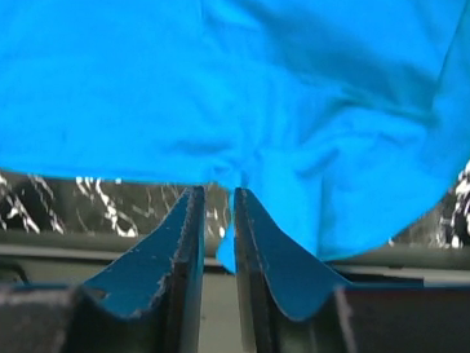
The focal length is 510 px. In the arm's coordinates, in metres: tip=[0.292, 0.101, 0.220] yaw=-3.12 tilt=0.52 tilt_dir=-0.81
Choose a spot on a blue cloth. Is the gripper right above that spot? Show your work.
Blue cloth: pixel (293, 8)
Spot straight below the gripper: (338, 17)
Error right in the image ≈ -0.028 m
Error up in the image ≈ 0.004 m
Image right, in the arm's axes = (cos(yaw), sin(yaw)) = (cos(-3.12), sin(-3.12)) = (-1.000, -0.022)
Image up, in the arm's axes = (-sin(yaw), cos(yaw)) = (0.022, -1.000)
Move = error right × image right + error up × image up = -0.028 × (-1.000, -0.022) + 0.004 × (0.022, -1.000) = (0.028, -0.003) m
Goal = tip + move = (0.292, 0.101) + (0.028, -0.003) = (0.320, 0.098) m
Length of the move = √(0.028² + (-0.003)²) = 0.028 m
Lined up (within 0.02 m)? 0.028 ≥ 0.02, so no
